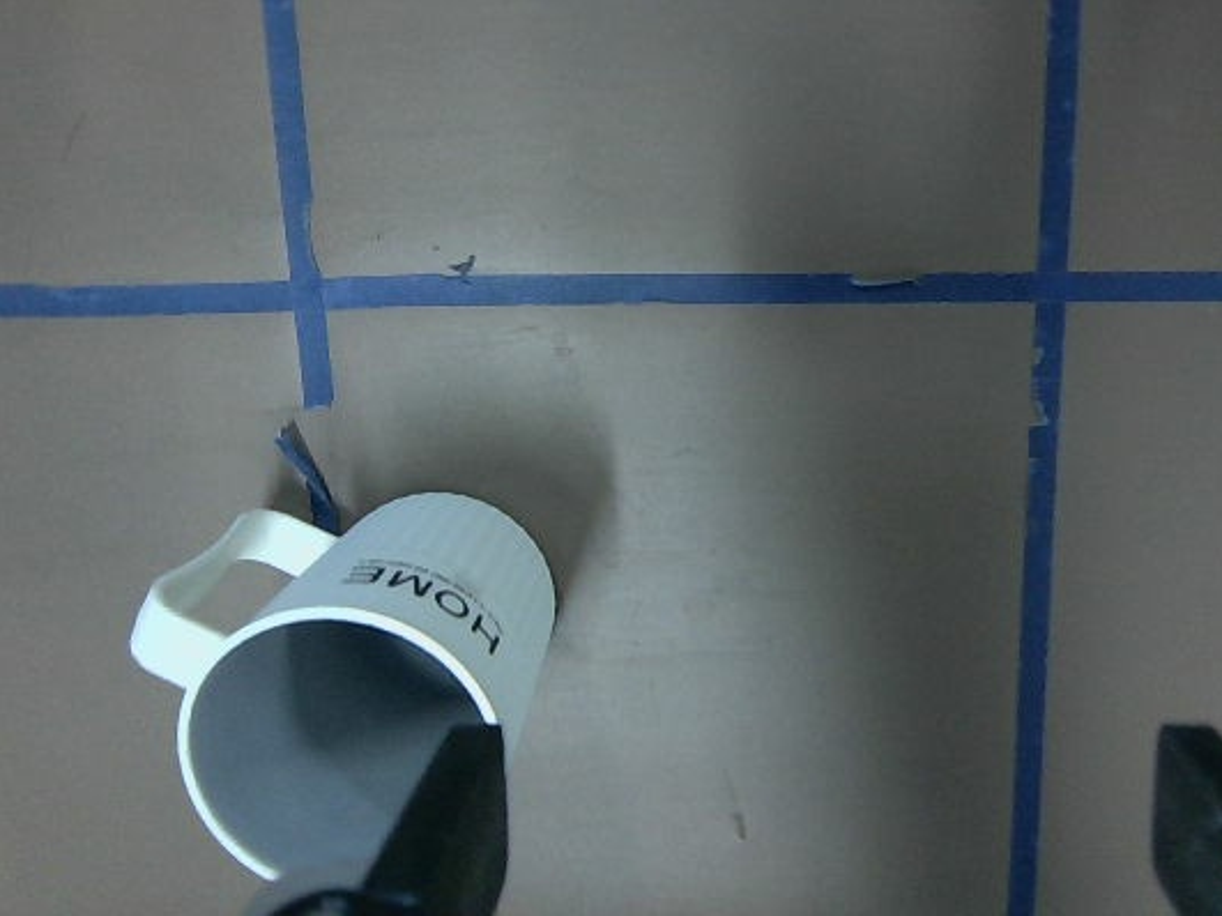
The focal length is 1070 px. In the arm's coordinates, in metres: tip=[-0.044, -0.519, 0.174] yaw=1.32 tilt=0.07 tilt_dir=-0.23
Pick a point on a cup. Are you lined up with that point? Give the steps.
Cup: pixel (337, 707)
Spot straight below the gripper: (780, 432)
Error right in the picture: about -0.141 m
Error up in the picture: about -0.078 m
Picture right, in the arm's axes = (cos(yaw), sin(yaw)) = (cos(1.32), sin(1.32)) = (0.248, 0.969)
Picture up, in the arm's axes = (-sin(yaw), cos(yaw)) = (-0.969, 0.248)
Move = error right * picture right + error up * picture up = -0.141 * (0.248, 0.969) + (-0.078) * (-0.969, 0.248) = (0.041, -0.156) m
Target = tip + move = (-0.044, -0.519) + (0.041, -0.156) = (-0.003, -0.675) m
Distance to move = sqrt(0.041^2 + (-0.156)^2) = 0.161 m
Lined up (within 0.02 m)? 0.161 >= 0.02, so no
